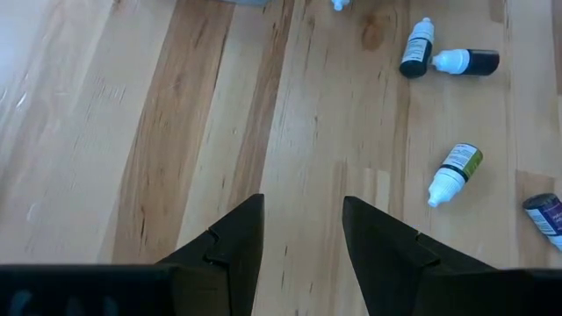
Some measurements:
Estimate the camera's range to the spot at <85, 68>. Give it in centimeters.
The spot at <85, 68> has a depth from the camera of 19.5 cm.
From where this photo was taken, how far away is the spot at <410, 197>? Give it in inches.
Relative to the camera, the spot at <410, 197> sits at a depth of 7.7 in.
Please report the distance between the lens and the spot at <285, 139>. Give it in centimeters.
The estimated depth of the spot at <285, 139> from the camera is 19.7 cm.
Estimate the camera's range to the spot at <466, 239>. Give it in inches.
The range from the camera to the spot at <466, 239> is 7.6 in.
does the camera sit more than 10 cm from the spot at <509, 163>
yes
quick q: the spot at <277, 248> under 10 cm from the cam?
no
